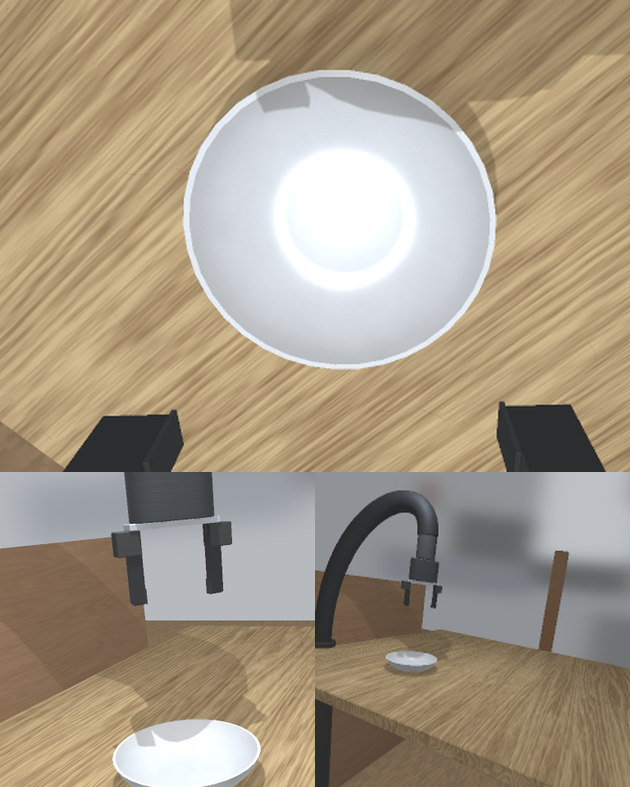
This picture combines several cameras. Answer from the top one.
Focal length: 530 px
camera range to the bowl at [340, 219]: 300 millimeters
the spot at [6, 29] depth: 295 millimeters
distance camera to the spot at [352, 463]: 354 millimeters
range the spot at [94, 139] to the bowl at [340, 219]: 137 millimeters
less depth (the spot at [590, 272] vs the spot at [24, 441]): The spot at [590, 272]
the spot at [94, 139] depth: 307 millimeters
